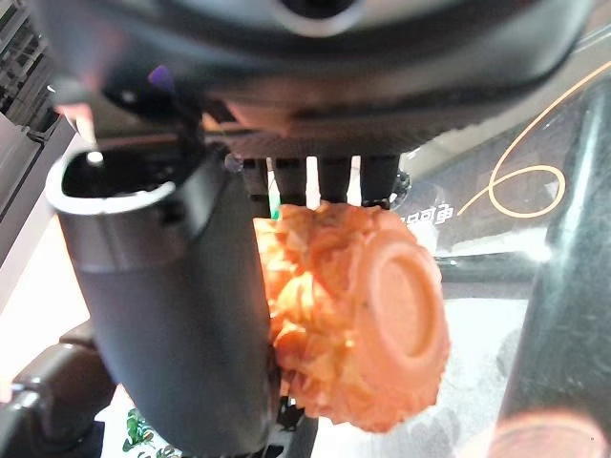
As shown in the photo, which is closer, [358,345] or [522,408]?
[358,345]

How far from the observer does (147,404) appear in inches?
2.68

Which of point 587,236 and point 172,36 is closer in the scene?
point 172,36

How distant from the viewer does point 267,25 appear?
40mm

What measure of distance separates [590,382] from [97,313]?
26.9 cm

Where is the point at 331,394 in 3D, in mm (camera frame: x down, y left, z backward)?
(46, -8, -85)

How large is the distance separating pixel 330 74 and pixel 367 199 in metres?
0.084

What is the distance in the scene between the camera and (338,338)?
0.276 feet

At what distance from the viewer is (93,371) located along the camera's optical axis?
0.100 meters

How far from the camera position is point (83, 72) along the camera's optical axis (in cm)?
4.5

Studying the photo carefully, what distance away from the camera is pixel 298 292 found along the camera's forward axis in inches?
3.51

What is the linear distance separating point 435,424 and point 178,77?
13.45 inches

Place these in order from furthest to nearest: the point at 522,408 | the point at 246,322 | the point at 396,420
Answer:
the point at 522,408, the point at 396,420, the point at 246,322

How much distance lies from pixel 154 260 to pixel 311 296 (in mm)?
48

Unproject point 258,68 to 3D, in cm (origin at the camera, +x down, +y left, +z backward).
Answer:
(-2.6, 0.7, -4.5)

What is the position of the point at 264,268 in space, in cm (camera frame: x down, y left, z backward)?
(1.0, 1.3, -9.9)

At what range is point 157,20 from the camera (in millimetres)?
39

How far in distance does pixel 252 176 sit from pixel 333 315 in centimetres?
7.2

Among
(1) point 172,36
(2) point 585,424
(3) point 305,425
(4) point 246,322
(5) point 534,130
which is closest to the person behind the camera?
(1) point 172,36

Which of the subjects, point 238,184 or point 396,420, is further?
point 396,420

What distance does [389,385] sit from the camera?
0.287 ft

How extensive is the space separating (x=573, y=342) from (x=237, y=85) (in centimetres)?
26.8

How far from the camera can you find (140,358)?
0.201 feet
